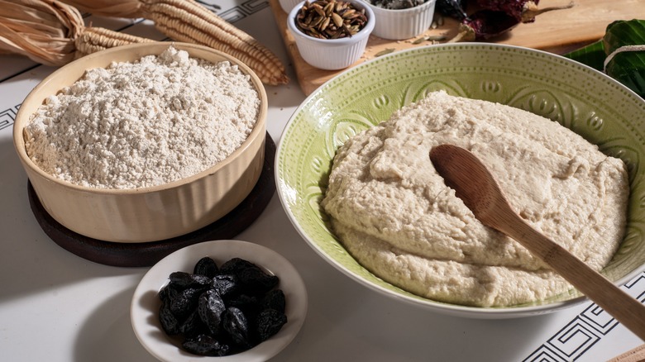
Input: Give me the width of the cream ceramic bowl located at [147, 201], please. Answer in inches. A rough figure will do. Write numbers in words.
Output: Seven inches
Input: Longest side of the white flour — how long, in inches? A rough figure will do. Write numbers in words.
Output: Eight inches
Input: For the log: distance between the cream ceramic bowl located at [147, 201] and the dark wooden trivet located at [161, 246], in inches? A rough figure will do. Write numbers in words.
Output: Two inches
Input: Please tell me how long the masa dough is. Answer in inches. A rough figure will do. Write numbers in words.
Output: Nine inches
